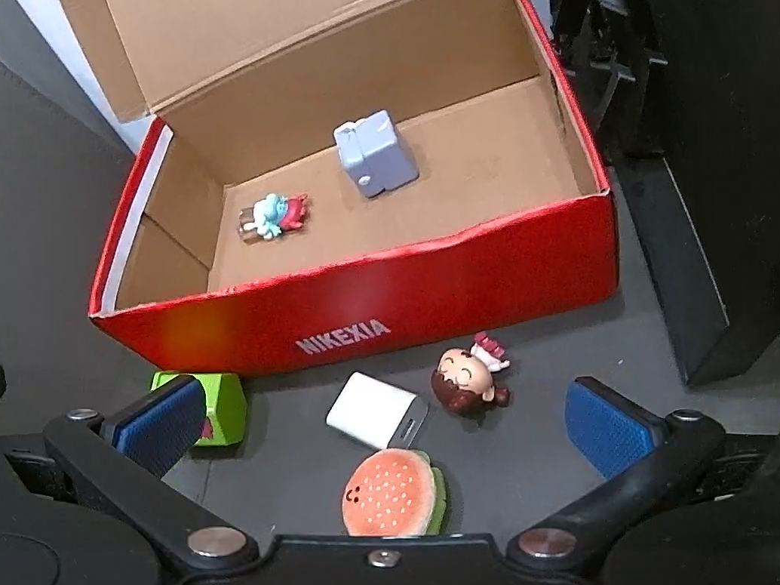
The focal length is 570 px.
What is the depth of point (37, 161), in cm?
39.4
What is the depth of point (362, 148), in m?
0.410
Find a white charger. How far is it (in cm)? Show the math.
Position in the image: (376, 411)
Edges: (363, 444), (390, 384)
Apparent span = √((390 - 363)² + (444 - 384)²) = 66 px
Physical span ≈ 3.8 cm
Distance = focal length × physical span / apparent span = 570 × 3.8 / 66 = 32.8 cm
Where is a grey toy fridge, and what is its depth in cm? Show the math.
Position in the image: (375, 151)
Edges: (357, 120), (391, 191)
Apparent span = √((391 - 357)² + (191 - 120)²) = 79 px
Physical span ≈ 6.0 cm
Distance = focal length × physical span / apparent span = 570 × 6.0 / 79 = 43.3 cm
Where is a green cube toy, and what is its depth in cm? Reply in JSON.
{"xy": [220, 411], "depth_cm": 34.0}
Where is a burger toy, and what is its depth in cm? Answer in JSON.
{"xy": [394, 494], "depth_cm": 26.2}
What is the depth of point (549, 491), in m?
0.261
